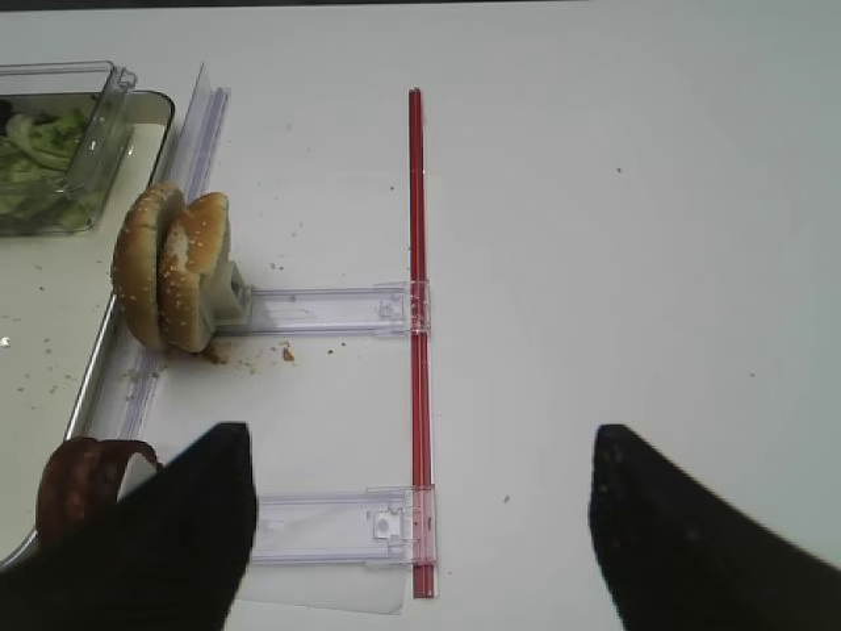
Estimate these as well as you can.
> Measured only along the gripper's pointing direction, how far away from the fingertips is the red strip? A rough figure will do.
199 mm
